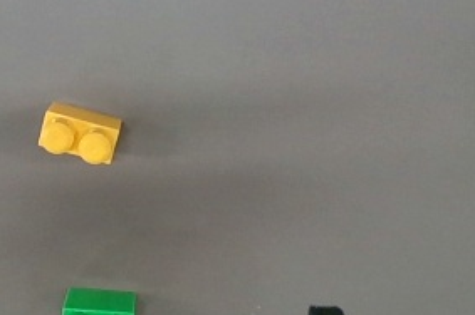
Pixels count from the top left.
How long is the small orange-yellow two-stud plastic block near x=81, y=133 physically? Measure in m. Reply in plain English.
That's around 0.061 meters.
